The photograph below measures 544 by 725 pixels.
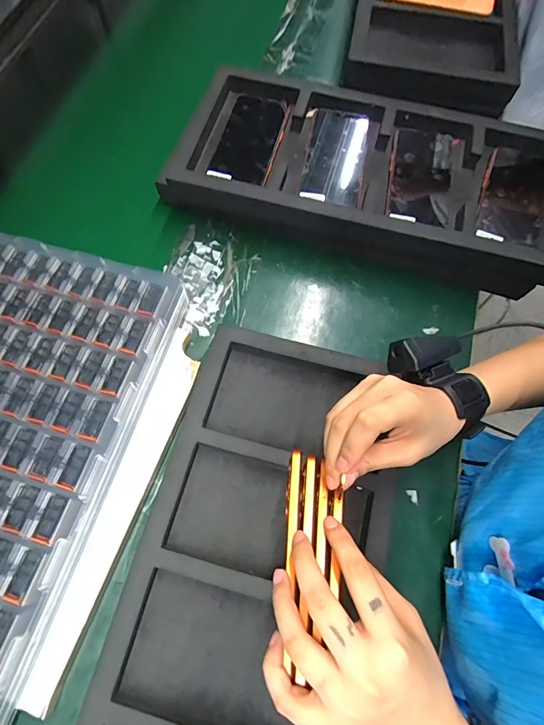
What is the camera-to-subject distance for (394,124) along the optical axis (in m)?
0.539

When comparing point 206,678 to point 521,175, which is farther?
point 521,175

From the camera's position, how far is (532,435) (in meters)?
0.297

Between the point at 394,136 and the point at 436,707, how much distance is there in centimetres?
59.4

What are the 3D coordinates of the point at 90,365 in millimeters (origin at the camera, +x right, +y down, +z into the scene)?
(-187, 5, 371)

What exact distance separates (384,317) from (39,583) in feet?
1.470

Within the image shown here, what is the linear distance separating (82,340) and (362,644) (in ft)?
1.171

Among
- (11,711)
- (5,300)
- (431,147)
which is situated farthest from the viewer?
(431,147)

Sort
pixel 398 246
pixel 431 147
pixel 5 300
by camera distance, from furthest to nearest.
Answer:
pixel 431 147 → pixel 398 246 → pixel 5 300

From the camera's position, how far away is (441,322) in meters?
0.471

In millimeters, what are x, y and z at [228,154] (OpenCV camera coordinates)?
(-57, -262, 493)

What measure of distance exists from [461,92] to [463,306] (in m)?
0.290

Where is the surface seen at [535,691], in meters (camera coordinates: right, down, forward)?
(0.168, 0.212, 0.229)

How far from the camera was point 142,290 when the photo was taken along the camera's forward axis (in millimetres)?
409

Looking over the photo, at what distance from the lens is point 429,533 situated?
14.61 inches

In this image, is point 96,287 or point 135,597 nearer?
point 135,597

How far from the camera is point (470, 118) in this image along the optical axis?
537 mm

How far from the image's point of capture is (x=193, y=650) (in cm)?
30.2

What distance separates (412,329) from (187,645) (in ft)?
1.348

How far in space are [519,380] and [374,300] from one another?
186mm

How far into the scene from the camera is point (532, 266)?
1.459ft

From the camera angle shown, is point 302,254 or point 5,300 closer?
point 5,300

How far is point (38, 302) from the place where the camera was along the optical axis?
399mm
